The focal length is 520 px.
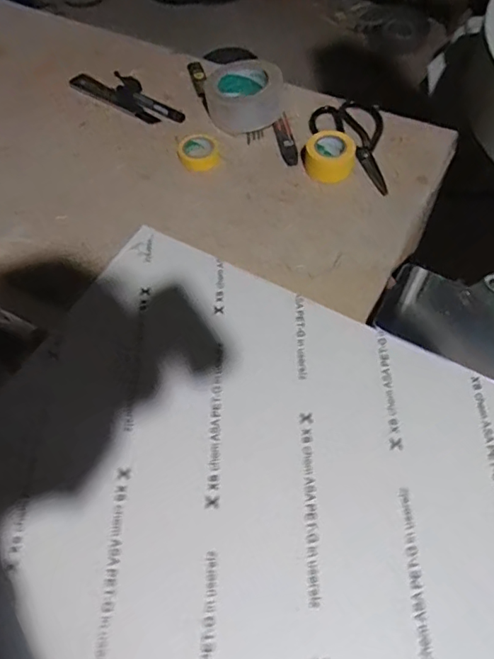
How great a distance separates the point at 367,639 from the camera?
425mm

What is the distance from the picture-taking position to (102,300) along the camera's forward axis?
599mm

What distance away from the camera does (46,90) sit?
0.864m

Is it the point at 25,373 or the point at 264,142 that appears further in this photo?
the point at 264,142

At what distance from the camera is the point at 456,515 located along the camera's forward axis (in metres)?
0.473

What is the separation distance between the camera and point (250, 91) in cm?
77.1

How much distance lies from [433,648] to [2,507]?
399 mm

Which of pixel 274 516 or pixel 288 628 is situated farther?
pixel 274 516

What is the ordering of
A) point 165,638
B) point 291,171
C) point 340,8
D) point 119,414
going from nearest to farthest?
1. point 165,638
2. point 119,414
3. point 291,171
4. point 340,8

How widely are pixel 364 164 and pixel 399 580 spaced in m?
0.512

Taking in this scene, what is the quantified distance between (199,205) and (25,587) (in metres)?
0.464

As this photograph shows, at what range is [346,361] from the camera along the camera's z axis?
1.806 feet

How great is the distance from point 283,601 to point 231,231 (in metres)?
0.418

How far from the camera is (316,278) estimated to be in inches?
24.72

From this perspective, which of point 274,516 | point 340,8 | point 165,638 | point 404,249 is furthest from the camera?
point 340,8

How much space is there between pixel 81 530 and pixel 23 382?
0.572ft

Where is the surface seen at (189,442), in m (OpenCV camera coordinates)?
(-0.057, 0.111, 0.513)

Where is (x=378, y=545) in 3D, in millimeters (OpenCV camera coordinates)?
(116, 190, 460)

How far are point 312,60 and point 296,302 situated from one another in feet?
7.839

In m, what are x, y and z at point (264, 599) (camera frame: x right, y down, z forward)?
(0.015, 0.230, 0.444)

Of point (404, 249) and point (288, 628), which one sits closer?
point (288, 628)

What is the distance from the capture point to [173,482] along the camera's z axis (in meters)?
0.495

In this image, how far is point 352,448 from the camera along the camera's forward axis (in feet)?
1.659
